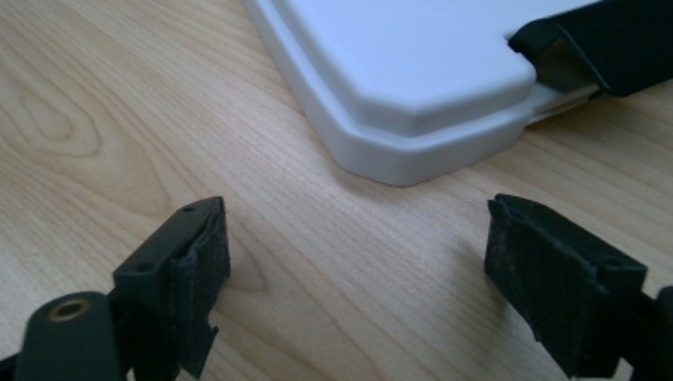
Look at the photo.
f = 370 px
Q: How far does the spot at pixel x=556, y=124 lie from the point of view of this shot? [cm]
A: Estimated at 13.5 cm.
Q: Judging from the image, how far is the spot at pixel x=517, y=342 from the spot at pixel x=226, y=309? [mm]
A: It comes to 78 mm.
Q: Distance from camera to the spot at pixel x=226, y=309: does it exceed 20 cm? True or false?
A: false
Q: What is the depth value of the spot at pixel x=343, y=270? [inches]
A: Around 4.2 in.
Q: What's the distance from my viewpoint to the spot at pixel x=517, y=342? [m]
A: 0.098 m or so.
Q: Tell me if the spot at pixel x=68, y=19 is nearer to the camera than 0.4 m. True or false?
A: true
